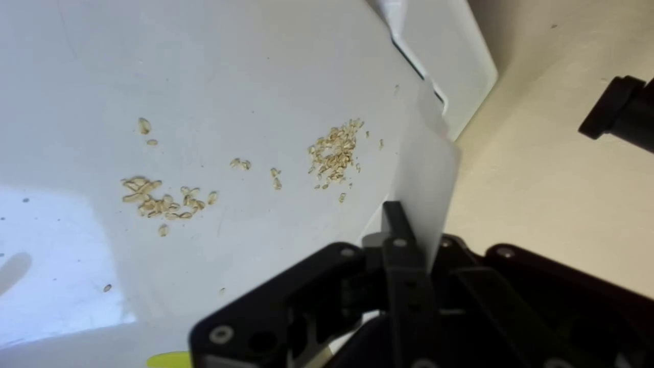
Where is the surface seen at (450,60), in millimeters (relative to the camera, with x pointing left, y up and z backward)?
(-134, 139, -417)

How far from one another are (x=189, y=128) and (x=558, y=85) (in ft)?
1.690

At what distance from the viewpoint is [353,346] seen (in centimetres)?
8.5

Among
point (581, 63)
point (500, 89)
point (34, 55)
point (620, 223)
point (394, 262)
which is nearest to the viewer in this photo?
point (394, 262)

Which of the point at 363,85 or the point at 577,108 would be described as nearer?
the point at 363,85

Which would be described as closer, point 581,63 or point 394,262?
point 394,262

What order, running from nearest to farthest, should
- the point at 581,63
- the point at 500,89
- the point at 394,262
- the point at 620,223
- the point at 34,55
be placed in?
the point at 394,262 < the point at 34,55 < the point at 620,223 < the point at 581,63 < the point at 500,89

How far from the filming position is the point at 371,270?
0.399 ft

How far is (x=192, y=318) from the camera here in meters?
0.358

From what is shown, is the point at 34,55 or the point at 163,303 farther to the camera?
the point at 163,303

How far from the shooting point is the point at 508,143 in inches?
22.30

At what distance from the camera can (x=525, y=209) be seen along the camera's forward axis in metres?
0.547

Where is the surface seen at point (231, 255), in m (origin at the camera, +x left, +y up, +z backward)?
(0.090, -0.064, -0.344)

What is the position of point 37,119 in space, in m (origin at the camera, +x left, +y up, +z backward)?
(0.146, 0.033, -0.186)

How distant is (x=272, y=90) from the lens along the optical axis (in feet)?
0.892

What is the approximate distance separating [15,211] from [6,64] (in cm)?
8.1

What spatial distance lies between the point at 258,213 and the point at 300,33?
0.157 meters

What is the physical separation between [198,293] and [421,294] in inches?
11.66

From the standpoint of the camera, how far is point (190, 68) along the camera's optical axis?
0.731 feet

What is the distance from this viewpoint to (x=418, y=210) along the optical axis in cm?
14.3

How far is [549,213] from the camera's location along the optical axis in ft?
1.732

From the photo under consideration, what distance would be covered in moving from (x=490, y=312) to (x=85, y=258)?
0.254 meters
